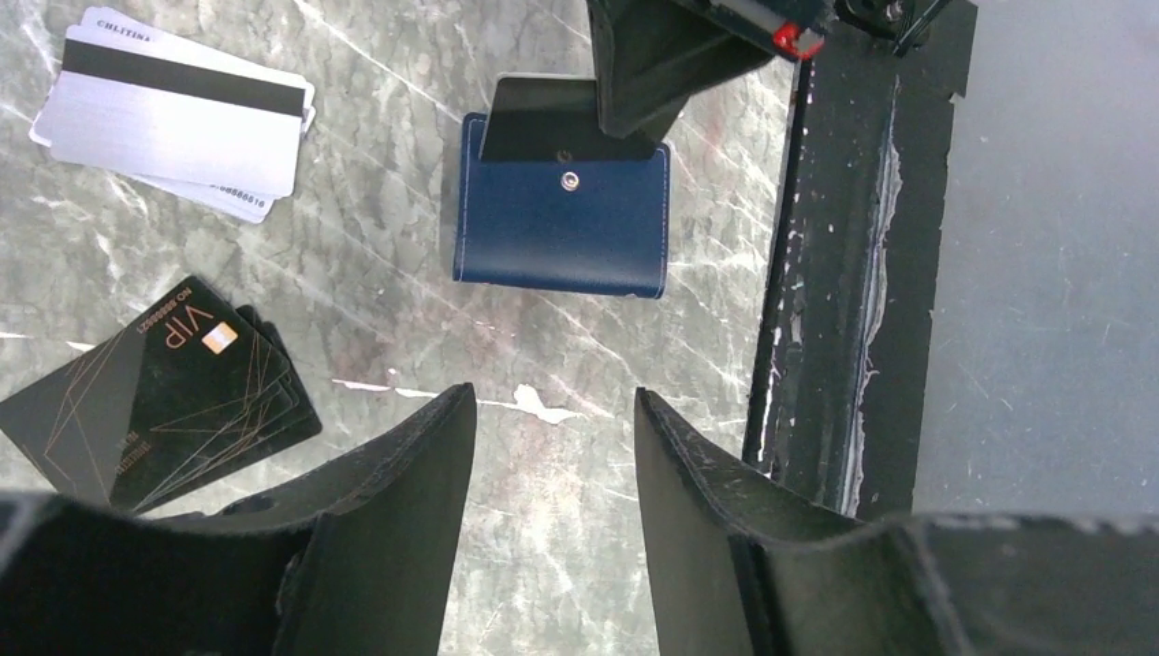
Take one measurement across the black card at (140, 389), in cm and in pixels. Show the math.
Physical span ~ 5.5 cm
Edge pixels: (108, 341), (187, 458)
Span in pixels = sqrt((187 - 108)**2 + (458 - 341)**2) = 141 px
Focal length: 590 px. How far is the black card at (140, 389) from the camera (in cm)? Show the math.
Depth = focal length * physical span / span in pixels = 590 * 5.5 / 141 = 23.0 cm
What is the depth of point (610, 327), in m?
0.306
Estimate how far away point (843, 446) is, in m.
0.353
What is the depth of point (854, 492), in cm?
35.1
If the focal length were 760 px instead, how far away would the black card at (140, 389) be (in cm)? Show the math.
Depth = focal length * physical span / span in pixels = 760 * 5.5 / 141 = 29.6 cm
